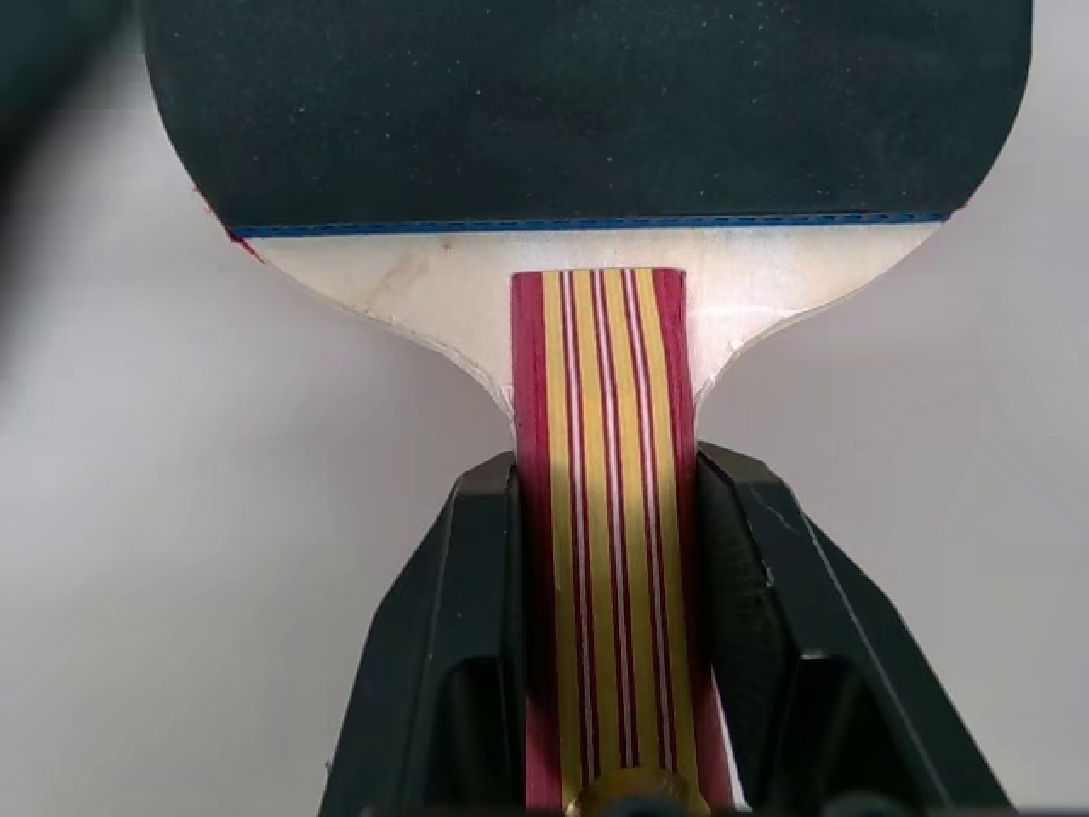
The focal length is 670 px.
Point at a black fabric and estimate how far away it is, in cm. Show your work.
Location: (315, 111)
Edge pixels: (162, 114), (1014, 114)
Apparent span = 1014 - 162 = 852 px
Physical span ≈ 13.3 cm
Depth = focal length × physical span / apparent span = 670 × 13.3 / 852 = 10.5 cm
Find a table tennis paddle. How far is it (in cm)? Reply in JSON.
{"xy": [581, 194], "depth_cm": 10.2}
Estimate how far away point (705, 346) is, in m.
0.10
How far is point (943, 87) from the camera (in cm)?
10.6
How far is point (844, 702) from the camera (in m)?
0.06
